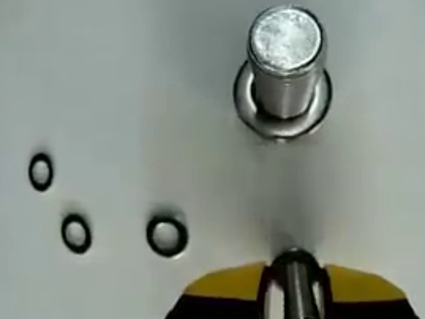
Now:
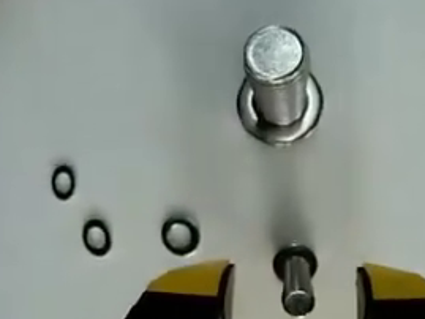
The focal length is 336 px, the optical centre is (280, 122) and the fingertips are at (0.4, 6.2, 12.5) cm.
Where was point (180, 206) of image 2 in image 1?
[167, 203]
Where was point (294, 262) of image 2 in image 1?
[295, 269]
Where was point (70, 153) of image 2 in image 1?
[49, 141]
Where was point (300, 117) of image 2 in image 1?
[306, 110]
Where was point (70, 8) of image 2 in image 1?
out of view
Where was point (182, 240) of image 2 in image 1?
[169, 240]
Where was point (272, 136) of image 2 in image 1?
[272, 130]
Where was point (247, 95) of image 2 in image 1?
[245, 84]
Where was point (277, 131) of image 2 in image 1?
[278, 125]
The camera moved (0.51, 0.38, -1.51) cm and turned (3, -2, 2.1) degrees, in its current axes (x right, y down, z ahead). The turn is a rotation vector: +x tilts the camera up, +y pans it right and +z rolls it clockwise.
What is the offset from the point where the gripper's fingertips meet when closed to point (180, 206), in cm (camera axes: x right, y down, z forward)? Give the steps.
Match in image 1: (167, 203)
Lens distortion: significant, but it mostly cancels in the depth
With the camera's turn undone = (167, 203) rotated by (-3, 2, -2.1) degrees = (182, 225)
Disparity in y = 225 - 206 = 19 px
Pixels from centre = 225 - 122 = 103 px
Depth = (focal length * move down - pixels from centre * move ahead) / disparity = (336 * 0.38 - 103 * (-1.51)) / 19 = (127.68 - (-155.53)) / 19 = 283.21 / 19 = 14.9 cm
Right of the camera ≈ -4.7 cm
Down from the camera ≈ 3.9 cm
From the fingertips = (right, down, depth) - fingertips = (-4.7, 3.9, 14.9) - (0.4, 6.2, 12.5) = (-5.1, -2.3, 2.4) cm
Between the fingers? no
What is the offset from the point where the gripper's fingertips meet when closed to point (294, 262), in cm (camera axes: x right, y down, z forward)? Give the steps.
Match in image 1: (295, 269)
Lens distortion: significant, but it mostly cancels in the depth
With the camera's turn undone = (295, 269) rotated by (-3, 2, -2.1) degrees = (313, 290)
Disparity in y = 290 - 262 = 28 px
Pixels from centre = 290 - 122 = 168 px
Depth = (focal length * move down - pixels from centre * move ahead) / disparity = (336 * 0.38 - 168 * (-1.51)) / 28 = (127.68 - (-253.68)) / 28 = 381.36 / 28 = 13.6 cm
Right of the camera ≈ 0.6 cm
Down from the camera ≈ 6.1 cm
From the fingertips = (right, down, depth) - fingertips = (0.6, 6.1, 13.6) - (0.4, 6.2, 12.5) = (0.2, -0.1, 1.1) cm
Between the fingers? maybe
